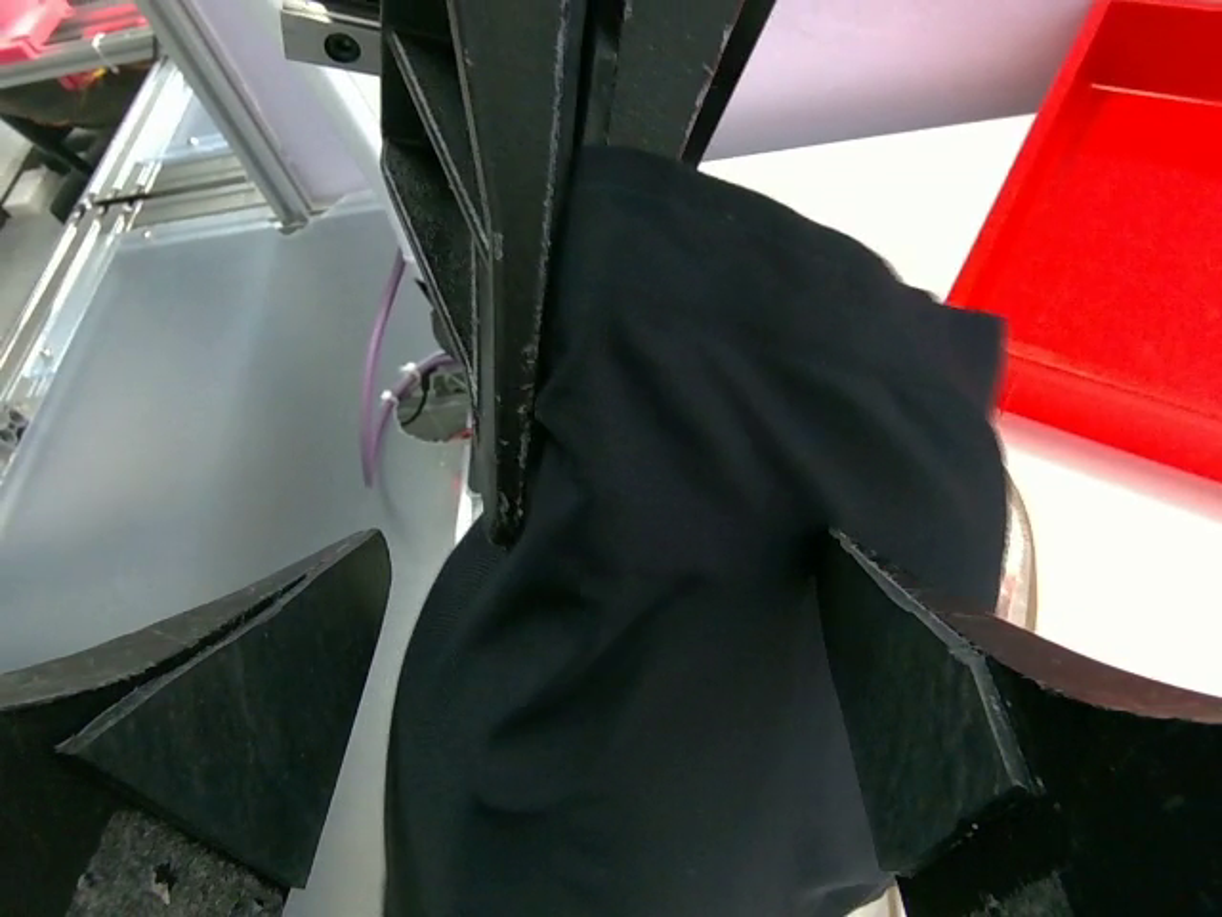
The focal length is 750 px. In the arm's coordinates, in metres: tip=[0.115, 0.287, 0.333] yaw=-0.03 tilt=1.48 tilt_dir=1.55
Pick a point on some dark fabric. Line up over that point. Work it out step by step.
Dark fabric: pixel (621, 746)
Where the gripper would land: (599, 547)
Error right in the picture ≈ 0.005 m
Error up in the picture ≈ -0.039 m
Picture right, in the arm's axes = (cos(yaw), sin(yaw)) = (cos(-0.03), sin(-0.03)) = (1.000, -0.030)
Picture up, in the arm's axes = (-sin(yaw), cos(yaw)) = (0.030, 1.000)
Move = error right × picture right + error up × picture up = 0.005 × (1.000, -0.030) + (-0.039) × (0.030, 1.000) = (0.004, -0.039) m
New position = tip + move = (0.115, 0.287) + (0.004, -0.039) = (0.119, 0.248) m
Distance to move = √(0.004² + (-0.039)²) = 0.039 m
Already lined up (within 0.02 m)? 0.039 ≥ 0.02, so no
